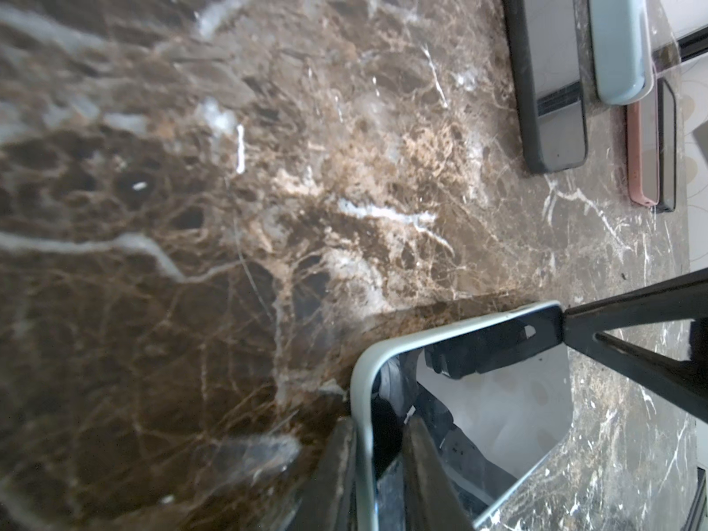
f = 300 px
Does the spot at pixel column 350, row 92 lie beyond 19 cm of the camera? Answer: No.
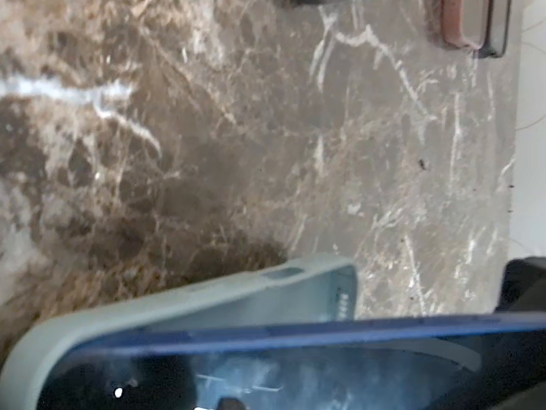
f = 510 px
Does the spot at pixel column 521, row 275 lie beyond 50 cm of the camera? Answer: No.
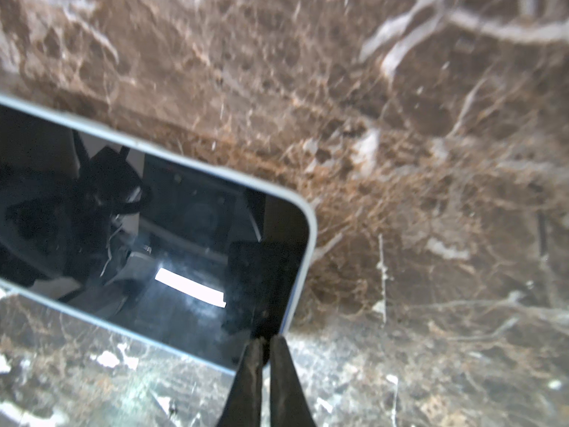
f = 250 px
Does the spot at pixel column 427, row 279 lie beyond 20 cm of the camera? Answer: No.
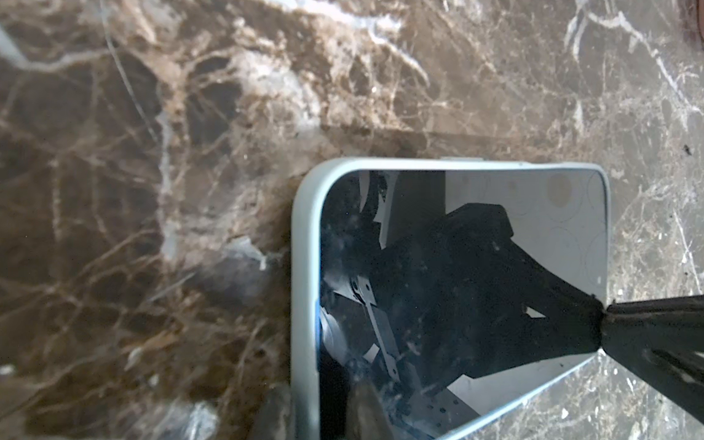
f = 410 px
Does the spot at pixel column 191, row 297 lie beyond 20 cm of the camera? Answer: No.
